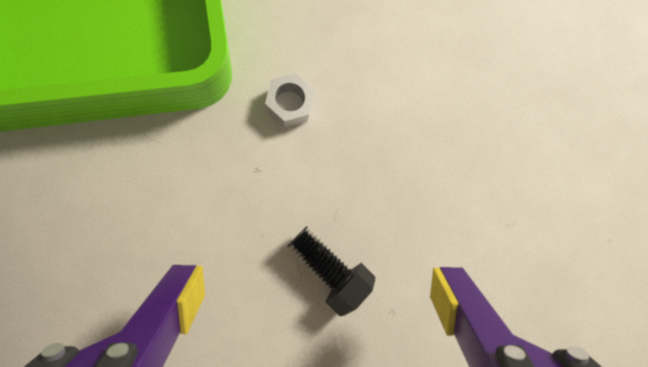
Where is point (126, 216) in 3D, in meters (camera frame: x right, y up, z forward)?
(-0.081, -0.014, 0.170)

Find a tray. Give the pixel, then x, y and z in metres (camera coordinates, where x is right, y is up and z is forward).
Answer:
(108, 52), at (-0.092, 0.056, 0.177)

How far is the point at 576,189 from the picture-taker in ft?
0.652

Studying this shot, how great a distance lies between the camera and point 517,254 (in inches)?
7.45

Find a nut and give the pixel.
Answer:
(291, 86)

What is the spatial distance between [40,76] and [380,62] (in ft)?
0.481

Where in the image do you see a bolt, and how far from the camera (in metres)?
[335, 274], 0.164 metres

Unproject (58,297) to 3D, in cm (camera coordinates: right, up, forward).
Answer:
(-10.3, -4.4, 16.1)

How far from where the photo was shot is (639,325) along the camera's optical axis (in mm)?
191

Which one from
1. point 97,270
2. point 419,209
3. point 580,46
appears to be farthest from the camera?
point 580,46

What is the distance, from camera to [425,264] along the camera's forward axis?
183 mm

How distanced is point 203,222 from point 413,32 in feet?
0.435

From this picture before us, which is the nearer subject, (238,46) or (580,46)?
(238,46)

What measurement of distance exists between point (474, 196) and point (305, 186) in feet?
0.258

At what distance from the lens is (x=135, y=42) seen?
179 mm

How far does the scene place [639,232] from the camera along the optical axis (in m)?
0.199

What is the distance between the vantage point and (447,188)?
0.624 feet

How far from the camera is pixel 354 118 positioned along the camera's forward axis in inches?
7.48

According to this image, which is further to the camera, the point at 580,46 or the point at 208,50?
the point at 580,46
